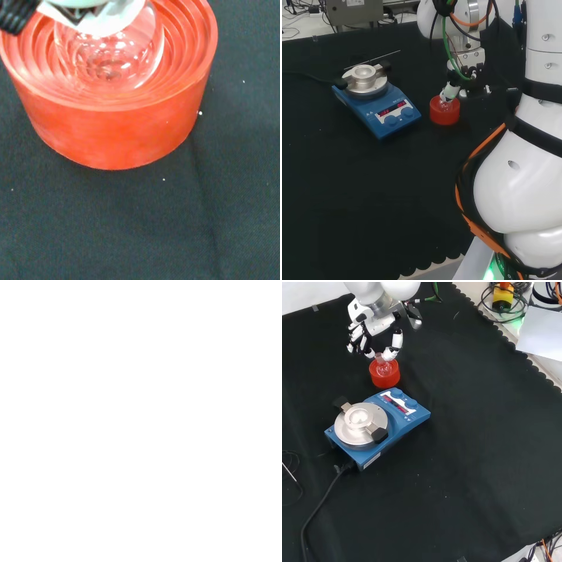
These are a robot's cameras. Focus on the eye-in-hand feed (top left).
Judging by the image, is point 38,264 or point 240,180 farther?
point 240,180

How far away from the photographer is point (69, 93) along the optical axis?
15.0cm

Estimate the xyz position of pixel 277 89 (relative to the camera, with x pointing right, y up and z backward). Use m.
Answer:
(0.079, 0.029, -0.204)

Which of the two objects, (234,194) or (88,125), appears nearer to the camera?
(88,125)

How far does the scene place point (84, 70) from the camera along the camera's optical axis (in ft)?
0.530

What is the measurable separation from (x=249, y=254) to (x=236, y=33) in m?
0.137

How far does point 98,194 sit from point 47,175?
26 mm

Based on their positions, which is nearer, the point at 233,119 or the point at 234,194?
the point at 234,194

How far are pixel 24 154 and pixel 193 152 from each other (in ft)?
0.274

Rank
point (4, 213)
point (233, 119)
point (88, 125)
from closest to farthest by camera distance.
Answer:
point (88, 125), point (4, 213), point (233, 119)

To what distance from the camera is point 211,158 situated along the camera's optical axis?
0.180m

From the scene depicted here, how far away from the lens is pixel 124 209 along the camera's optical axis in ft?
0.545

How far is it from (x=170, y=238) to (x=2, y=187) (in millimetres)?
81

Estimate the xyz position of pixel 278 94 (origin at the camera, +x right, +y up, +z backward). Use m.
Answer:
(0.079, 0.026, -0.202)

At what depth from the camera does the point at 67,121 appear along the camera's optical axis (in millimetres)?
145

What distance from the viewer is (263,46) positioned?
219 mm

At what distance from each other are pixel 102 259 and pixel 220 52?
13.8 centimetres

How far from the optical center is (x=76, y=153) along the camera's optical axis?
0.549 ft

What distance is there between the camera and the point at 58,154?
179mm

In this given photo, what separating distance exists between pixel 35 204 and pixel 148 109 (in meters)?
0.071

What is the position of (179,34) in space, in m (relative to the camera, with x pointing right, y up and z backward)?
(0.019, 0.050, -0.170)

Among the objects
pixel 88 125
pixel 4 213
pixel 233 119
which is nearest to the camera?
pixel 88 125

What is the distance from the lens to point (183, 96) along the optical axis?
0.145 metres
